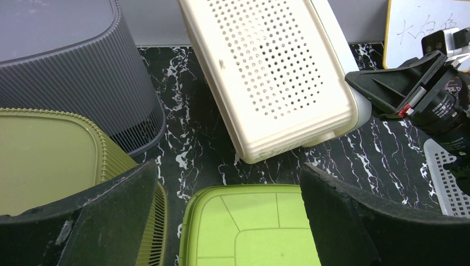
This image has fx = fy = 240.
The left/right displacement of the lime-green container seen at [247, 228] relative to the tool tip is 3.1 cm to the right.
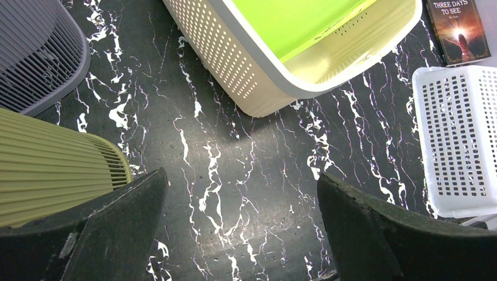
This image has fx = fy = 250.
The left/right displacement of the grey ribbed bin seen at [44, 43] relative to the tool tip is 23.2 cm to the left.
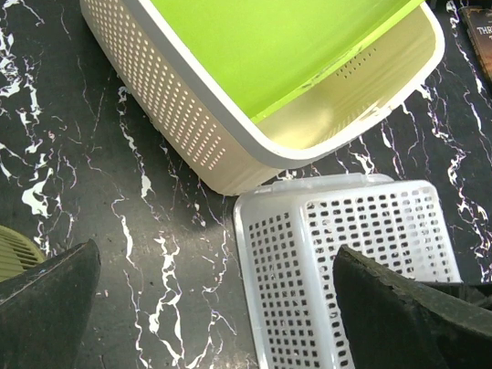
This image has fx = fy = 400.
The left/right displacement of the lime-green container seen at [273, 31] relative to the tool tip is 6.2 cm to the right.
